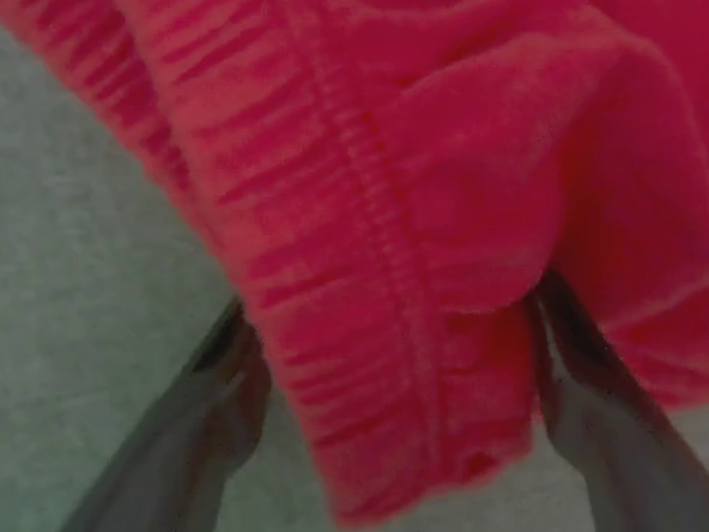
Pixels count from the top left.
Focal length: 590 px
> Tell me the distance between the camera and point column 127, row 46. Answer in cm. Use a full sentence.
The picture puts point column 127, row 46 at a depth of 7.9 centimetres.
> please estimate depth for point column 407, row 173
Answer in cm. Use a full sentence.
Seen from the camera, point column 407, row 173 lies at a depth of 7.8 centimetres.
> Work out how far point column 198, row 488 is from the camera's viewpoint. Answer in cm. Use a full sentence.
The camera is separated from point column 198, row 488 by 7.6 centimetres.
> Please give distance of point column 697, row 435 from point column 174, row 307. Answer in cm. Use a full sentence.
The segment joining point column 697, row 435 and point column 174, row 307 has a length of 10.5 centimetres.
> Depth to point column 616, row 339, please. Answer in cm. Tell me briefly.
Point column 616, row 339 sits 10.2 centimetres from the camera.
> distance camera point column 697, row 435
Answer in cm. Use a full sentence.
From where the picture was taken, point column 697, row 435 is about 11.7 centimetres away.
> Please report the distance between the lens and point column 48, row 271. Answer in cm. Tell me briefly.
Point column 48, row 271 is at a depth of 10.0 centimetres.
